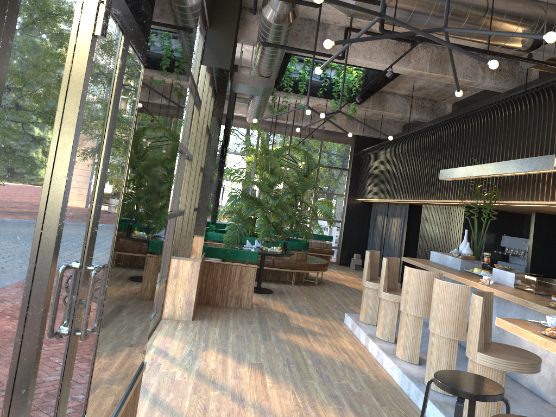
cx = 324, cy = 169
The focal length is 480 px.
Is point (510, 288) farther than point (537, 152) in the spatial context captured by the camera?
No

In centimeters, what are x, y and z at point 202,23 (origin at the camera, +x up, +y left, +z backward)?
(183, 153, -604)

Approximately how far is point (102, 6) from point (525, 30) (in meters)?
4.42

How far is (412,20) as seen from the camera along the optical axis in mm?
4713

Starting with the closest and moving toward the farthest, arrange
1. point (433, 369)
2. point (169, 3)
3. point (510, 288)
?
point (169, 3) < point (433, 369) < point (510, 288)

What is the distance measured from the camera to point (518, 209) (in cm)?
777

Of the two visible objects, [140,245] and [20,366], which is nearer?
[20,366]

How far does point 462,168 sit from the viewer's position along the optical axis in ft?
22.2

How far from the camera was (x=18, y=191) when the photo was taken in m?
1.31

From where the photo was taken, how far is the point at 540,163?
503cm

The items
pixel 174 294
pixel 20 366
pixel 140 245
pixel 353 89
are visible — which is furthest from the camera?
pixel 353 89

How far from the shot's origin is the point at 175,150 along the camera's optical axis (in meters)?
2.29

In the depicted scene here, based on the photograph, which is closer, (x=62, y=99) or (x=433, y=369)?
(x=62, y=99)

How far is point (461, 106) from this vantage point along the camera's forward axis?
10732 mm

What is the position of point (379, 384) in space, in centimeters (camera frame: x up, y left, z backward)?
(-209, -54, -470)

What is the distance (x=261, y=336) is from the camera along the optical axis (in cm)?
583

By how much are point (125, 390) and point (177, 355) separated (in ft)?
10.2

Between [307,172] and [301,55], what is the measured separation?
12.3 ft

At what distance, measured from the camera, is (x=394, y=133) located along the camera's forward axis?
14486 mm

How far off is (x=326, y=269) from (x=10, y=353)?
9490mm

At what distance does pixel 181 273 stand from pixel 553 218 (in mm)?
5941

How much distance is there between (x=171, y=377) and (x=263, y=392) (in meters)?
0.82

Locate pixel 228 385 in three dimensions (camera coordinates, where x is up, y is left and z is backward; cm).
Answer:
(-187, 83, -418)
